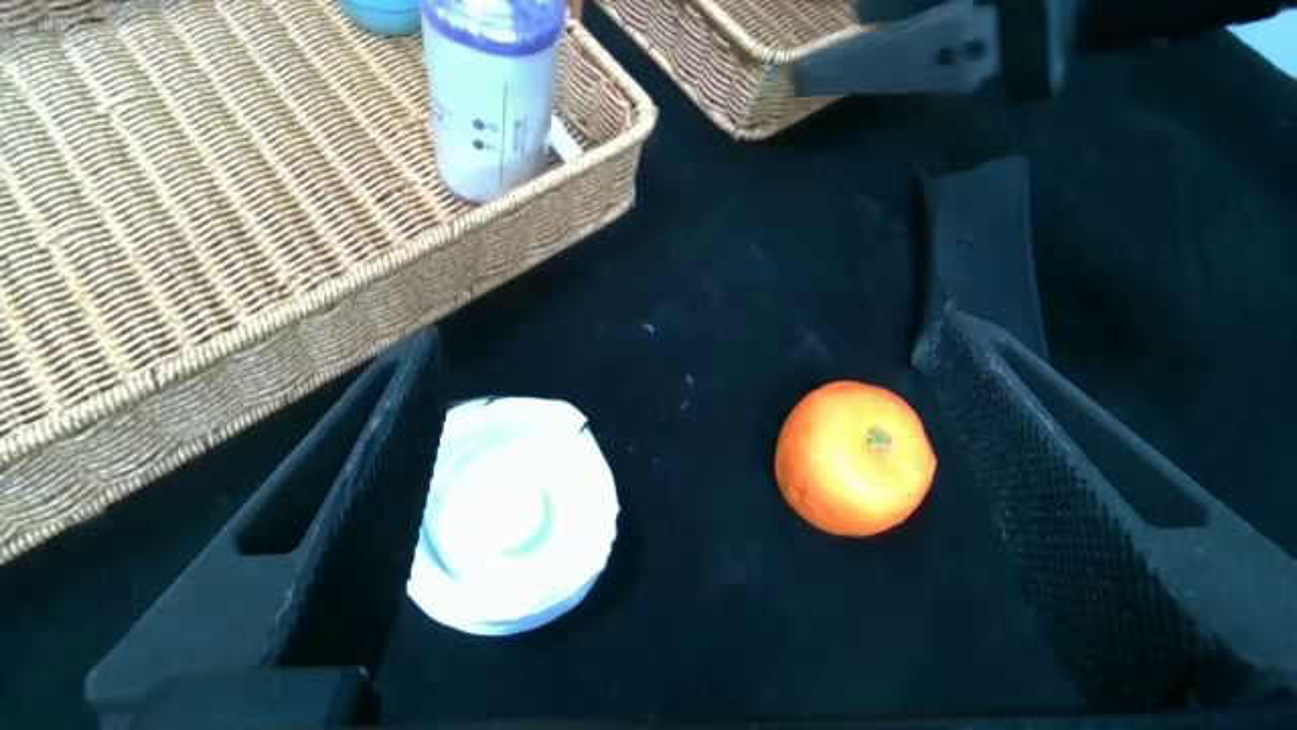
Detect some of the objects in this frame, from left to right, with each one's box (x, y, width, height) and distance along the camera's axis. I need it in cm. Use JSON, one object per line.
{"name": "wicker basket", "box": [0, 0, 657, 562], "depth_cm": 34.8}
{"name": "white plastic lid", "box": [407, 397, 211, 238], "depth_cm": 28.4}
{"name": "white plastic bottle", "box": [422, 0, 143, 203], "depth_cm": 29.0}
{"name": "wicker basket", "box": [596, 0, 271, 140], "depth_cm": 41.6}

